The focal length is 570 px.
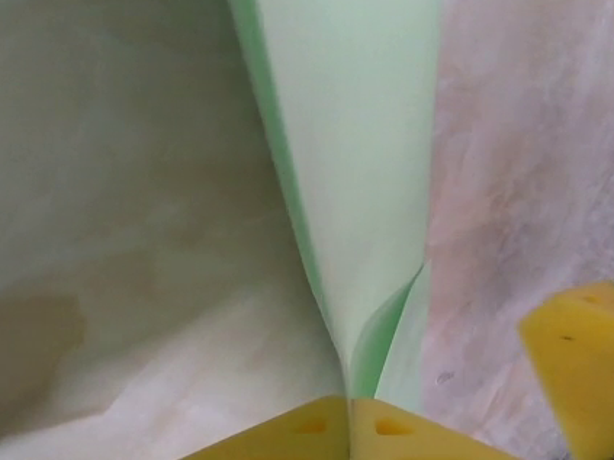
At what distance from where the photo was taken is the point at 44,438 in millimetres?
91

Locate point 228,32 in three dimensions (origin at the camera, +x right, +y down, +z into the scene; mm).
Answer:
(-12, -30, 87)

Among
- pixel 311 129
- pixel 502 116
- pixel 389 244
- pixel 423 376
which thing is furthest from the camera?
pixel 423 376

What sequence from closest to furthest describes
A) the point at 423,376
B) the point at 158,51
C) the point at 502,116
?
the point at 158,51 → the point at 502,116 → the point at 423,376

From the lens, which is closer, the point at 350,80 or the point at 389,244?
the point at 350,80

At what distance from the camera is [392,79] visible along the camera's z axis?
11.6 cm

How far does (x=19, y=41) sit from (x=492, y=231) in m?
0.154

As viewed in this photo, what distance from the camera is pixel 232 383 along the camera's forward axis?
0.119 meters

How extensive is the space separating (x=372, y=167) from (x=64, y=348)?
0.068 m

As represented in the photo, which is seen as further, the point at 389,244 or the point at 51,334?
the point at 389,244

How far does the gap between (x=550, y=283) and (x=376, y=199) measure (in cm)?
16.8

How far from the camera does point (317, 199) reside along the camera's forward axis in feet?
0.371

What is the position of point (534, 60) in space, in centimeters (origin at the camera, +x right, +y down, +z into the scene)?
(6.7, -5.0, 16.3)

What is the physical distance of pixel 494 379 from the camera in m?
0.249

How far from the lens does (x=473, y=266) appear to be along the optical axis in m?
0.186

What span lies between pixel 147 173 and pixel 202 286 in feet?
0.083

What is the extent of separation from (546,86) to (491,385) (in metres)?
0.137

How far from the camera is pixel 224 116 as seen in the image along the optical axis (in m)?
0.092

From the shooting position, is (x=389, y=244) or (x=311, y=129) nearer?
(x=311, y=129)

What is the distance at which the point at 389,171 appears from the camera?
0.418 feet

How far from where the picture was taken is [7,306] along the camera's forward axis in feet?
0.261

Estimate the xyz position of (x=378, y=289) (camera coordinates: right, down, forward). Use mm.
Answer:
(18, 15, 142)
